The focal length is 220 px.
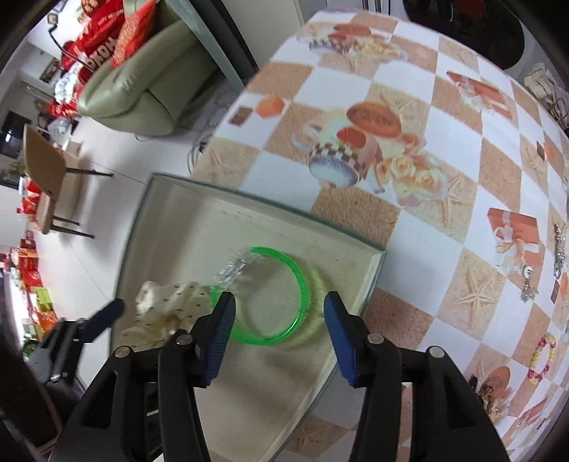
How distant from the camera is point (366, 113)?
0.169 metres

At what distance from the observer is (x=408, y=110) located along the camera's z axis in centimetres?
15.7

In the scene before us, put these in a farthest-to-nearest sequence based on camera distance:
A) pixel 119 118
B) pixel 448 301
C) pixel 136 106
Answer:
pixel 119 118 → pixel 136 106 → pixel 448 301

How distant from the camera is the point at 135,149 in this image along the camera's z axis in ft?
3.512

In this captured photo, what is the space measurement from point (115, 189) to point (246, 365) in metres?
1.450

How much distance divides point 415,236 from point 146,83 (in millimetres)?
844

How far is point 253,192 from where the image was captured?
0.619 ft

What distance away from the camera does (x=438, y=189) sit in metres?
0.146

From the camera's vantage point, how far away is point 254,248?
0.543ft

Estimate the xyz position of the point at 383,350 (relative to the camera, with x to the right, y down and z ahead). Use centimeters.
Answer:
(3.8, 4.0, 6.8)

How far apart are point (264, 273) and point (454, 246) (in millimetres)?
162

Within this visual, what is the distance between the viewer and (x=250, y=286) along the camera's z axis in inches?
6.88

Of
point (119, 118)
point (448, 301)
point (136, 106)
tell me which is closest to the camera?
point (448, 301)

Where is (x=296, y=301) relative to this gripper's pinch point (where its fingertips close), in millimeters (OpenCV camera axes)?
(12, 9, 36)

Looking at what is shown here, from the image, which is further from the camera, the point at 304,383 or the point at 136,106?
the point at 136,106

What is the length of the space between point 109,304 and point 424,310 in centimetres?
26.8

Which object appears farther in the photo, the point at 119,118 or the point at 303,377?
the point at 119,118

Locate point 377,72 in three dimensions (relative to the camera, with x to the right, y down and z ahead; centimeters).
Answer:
(10.8, -18.7, 16.8)

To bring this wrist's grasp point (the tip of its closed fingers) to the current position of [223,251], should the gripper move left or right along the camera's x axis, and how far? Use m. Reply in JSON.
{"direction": "left", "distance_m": 0.049}

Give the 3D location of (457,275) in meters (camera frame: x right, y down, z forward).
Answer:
(0.146, 0.027, 0.135)

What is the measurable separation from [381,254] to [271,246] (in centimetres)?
8.5

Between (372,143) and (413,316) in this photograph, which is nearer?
(413,316)

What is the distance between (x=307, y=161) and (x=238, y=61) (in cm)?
86.0

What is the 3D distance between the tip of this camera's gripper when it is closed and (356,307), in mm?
62

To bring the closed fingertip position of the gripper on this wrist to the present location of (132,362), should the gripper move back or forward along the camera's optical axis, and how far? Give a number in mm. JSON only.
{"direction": "back", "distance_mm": 69}

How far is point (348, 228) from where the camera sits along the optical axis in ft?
0.540

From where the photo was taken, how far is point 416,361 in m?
0.066
